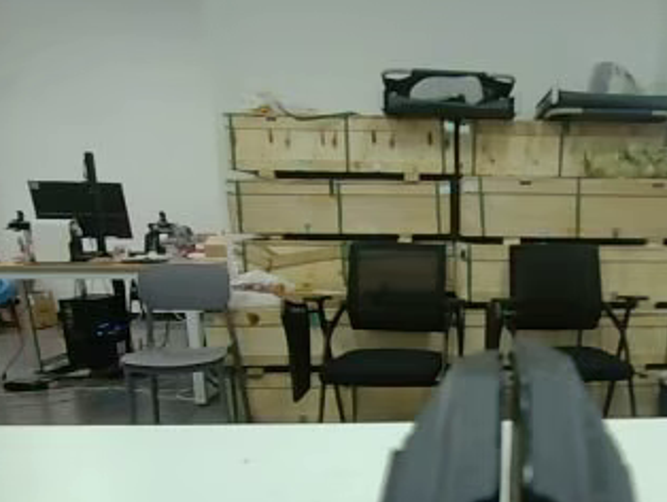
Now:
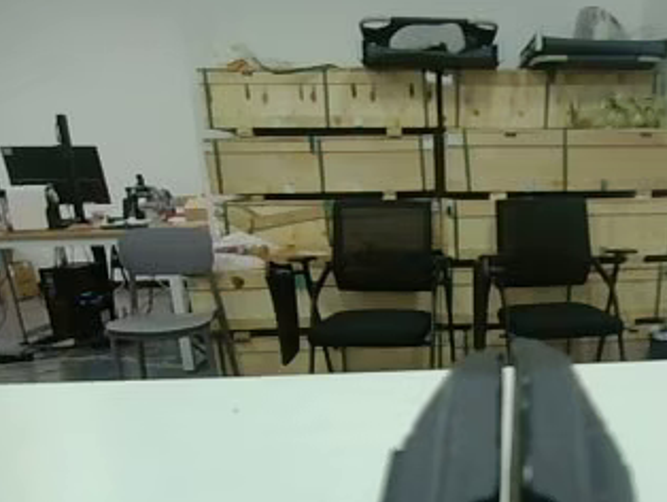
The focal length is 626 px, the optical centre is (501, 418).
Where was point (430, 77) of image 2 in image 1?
[448, 126]
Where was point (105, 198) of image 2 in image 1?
[127, 233]
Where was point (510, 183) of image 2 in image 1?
[524, 229]
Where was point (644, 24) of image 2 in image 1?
[658, 79]
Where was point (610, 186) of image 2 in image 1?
[622, 234]
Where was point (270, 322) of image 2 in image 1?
[283, 358]
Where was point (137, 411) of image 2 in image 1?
[144, 458]
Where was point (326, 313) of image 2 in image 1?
[338, 352]
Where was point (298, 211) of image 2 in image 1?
[315, 251]
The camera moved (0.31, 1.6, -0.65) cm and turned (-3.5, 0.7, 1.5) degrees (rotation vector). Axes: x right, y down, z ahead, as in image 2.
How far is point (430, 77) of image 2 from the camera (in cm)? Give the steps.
Match in image 1: (448, 126)
Lens distortion: small
Without the rotation = (448, 126) rotated by (3.5, -0.7, -1.5) degrees = (430, 79)
Shift in y = 79 - 77 = 2 px, too small to triangulate
Depth: about 270.3 cm
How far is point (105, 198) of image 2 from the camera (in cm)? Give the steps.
Match in image 1: (127, 233)
Lens distortion: small
Without the rotation = (127, 233) rotated by (3.5, -0.7, -1.5) degrees = (104, 199)
Shift in x = 104 - 105 = -1 px, too small to triangulate
Depth: about 311.7 cm
